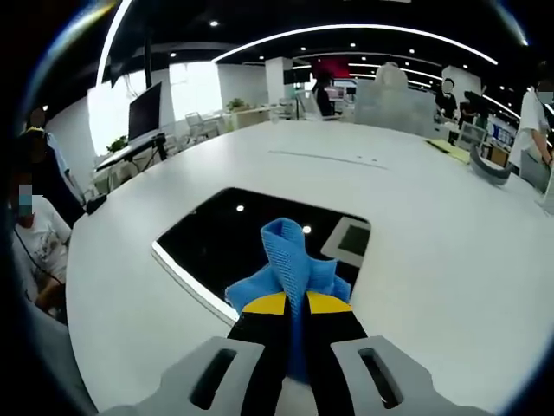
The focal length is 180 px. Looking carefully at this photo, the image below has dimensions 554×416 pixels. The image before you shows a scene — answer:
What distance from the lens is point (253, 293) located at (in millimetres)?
121

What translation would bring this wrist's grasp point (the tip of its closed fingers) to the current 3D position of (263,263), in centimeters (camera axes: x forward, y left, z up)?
(3.3, 3.3, 0.9)

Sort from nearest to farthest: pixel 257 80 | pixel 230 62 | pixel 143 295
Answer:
pixel 143 295 < pixel 230 62 < pixel 257 80

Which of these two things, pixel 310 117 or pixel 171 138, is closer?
pixel 310 117

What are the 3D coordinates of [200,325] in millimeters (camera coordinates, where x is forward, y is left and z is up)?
(114, 70, -90)

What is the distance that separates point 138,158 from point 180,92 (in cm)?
413.2

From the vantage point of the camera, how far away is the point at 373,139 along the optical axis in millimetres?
536

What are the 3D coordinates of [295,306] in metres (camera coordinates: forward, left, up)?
(0.096, -0.004, -0.054)

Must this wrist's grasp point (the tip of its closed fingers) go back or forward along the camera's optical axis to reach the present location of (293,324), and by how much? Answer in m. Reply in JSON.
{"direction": "back", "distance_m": 0.040}

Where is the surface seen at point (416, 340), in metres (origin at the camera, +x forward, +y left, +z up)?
(0.086, -0.096, -0.095)

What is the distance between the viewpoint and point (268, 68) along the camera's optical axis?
4.765 m

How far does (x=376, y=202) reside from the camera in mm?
235

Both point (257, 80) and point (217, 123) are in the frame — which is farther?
point (257, 80)

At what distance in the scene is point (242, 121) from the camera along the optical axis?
339.2cm

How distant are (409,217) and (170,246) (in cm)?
30.1

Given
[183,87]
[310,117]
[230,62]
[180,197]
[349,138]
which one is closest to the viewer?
[180,197]

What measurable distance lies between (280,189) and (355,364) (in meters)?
0.259

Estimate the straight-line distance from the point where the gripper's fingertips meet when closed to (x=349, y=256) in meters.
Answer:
0.056

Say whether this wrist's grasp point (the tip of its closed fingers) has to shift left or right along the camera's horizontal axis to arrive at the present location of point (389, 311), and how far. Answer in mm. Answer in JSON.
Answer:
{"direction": "right", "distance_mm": 69}

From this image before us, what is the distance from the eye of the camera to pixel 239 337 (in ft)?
0.197

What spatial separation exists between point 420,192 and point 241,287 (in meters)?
0.297

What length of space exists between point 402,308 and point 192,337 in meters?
0.169

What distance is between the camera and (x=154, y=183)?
1.278ft

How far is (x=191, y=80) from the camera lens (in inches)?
137.32

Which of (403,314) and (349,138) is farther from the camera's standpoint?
(349,138)

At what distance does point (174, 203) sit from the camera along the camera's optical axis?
283 mm
